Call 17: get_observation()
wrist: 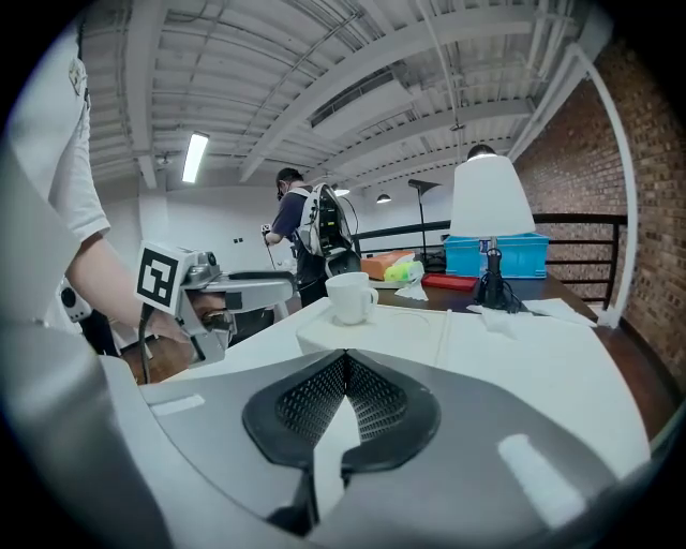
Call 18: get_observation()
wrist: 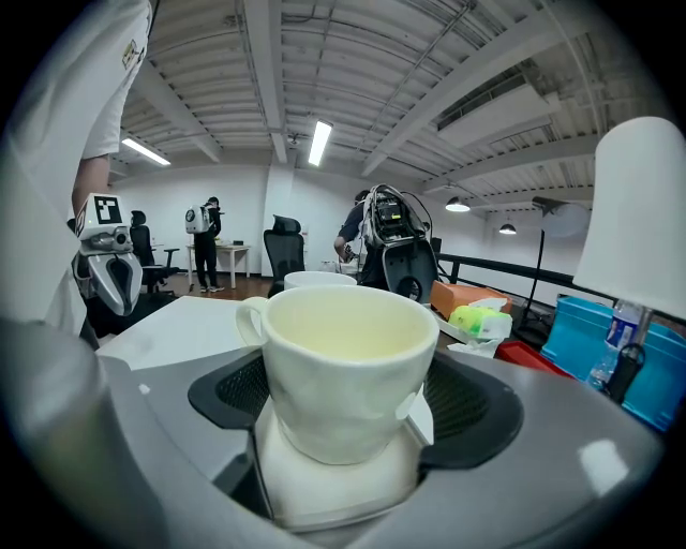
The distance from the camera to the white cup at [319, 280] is 20 centimeters.
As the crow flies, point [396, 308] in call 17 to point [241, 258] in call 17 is 389 centimeters.
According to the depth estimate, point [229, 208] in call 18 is 312 centimeters from the camera.
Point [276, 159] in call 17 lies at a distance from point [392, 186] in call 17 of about 385 centimeters.
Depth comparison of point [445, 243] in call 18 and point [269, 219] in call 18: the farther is point [445, 243] in call 18.
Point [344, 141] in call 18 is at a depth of 269 centimeters.
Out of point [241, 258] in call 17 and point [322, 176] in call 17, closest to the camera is point [241, 258] in call 17.
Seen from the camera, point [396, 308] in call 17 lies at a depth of 30 centimeters.
